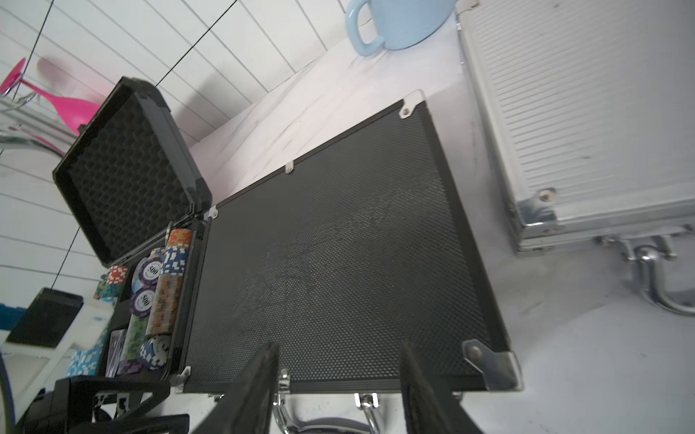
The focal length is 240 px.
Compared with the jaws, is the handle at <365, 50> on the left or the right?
right

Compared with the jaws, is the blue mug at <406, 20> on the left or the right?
right

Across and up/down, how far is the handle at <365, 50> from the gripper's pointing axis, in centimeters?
right by 3.2, up by 12.9

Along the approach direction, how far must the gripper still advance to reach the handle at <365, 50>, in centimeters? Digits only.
33.0

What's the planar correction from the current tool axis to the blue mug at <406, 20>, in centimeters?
right by 7.9, up by 15.5

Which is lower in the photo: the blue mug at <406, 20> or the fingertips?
the fingertips

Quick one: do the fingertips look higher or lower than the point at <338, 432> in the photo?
higher

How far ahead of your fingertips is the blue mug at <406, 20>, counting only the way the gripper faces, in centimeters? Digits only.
30.5

